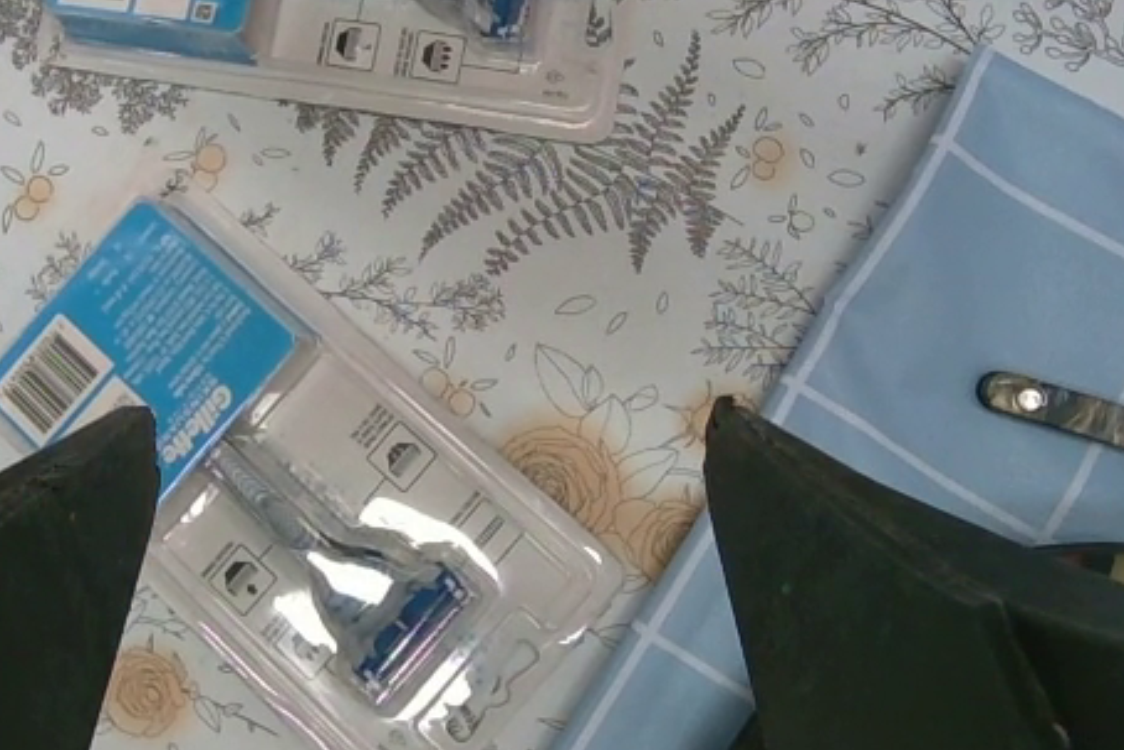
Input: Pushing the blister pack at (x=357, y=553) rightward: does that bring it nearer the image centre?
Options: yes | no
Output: yes
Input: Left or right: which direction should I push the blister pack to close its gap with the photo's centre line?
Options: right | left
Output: right
